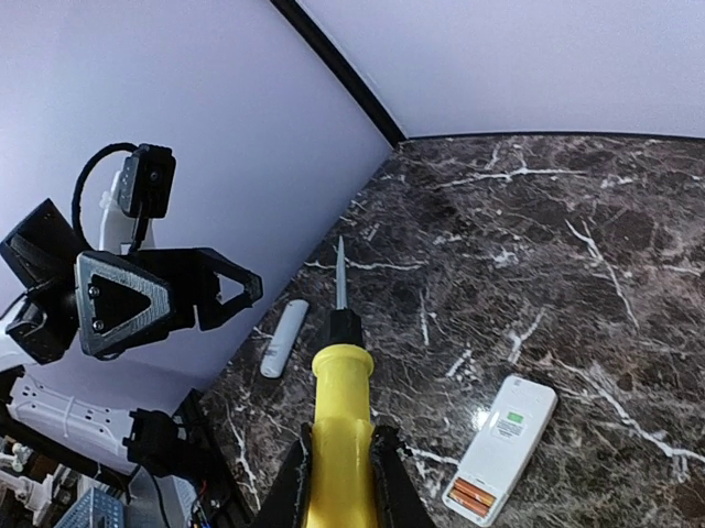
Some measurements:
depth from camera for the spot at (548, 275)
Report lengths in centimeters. 38.0
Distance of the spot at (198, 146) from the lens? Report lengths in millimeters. 635
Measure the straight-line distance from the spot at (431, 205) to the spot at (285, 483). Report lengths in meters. 0.568
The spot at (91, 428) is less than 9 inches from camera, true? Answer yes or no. no
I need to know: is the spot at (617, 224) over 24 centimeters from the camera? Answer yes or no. yes
